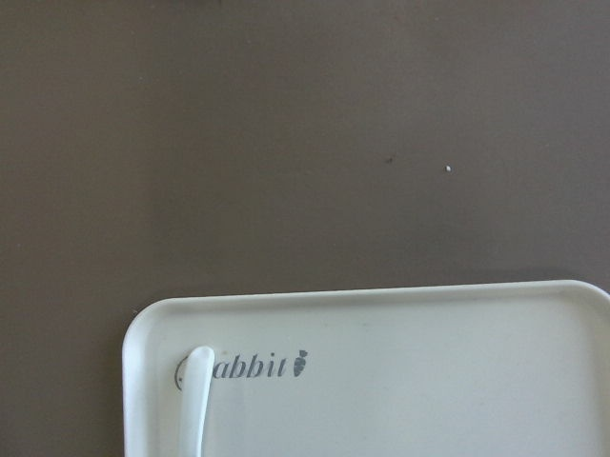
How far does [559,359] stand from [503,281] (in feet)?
0.18

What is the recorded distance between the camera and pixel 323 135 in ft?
0.96

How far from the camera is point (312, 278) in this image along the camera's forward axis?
0.28 meters

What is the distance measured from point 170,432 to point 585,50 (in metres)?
0.36

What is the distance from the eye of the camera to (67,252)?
11.90 inches

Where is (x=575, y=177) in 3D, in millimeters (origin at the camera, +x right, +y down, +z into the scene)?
(168, -31, 275)

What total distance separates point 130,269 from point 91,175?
0.235ft

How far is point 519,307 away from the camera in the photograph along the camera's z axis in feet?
0.88

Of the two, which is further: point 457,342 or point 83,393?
point 83,393

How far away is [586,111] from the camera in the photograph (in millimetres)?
277

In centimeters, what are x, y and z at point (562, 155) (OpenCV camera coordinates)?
(16.1, -4.5, 27.7)

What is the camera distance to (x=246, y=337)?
0.28 m

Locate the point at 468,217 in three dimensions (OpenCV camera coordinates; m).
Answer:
(0.103, -0.006, 0.279)

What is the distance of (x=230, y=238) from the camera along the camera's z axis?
29.2 cm

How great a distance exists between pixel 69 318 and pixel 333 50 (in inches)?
10.00

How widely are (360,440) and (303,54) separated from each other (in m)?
0.25

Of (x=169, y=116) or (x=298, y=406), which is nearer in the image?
(x=298, y=406)

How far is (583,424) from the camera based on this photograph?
0.26 meters

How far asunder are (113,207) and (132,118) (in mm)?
63

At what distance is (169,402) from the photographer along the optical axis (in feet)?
0.94
